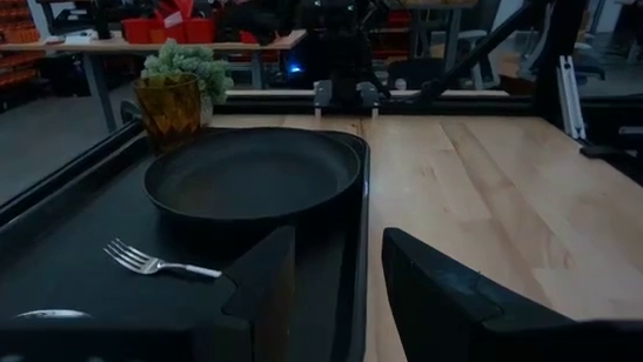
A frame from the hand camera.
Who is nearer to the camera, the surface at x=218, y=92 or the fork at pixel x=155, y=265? The fork at pixel x=155, y=265
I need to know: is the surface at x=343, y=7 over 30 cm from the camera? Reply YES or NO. YES
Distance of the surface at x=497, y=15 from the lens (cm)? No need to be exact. ~219 cm
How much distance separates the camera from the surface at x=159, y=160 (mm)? ~472 mm
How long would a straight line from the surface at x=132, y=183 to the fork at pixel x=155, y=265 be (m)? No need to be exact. ~0.19 m
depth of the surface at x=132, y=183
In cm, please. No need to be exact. ~48 cm
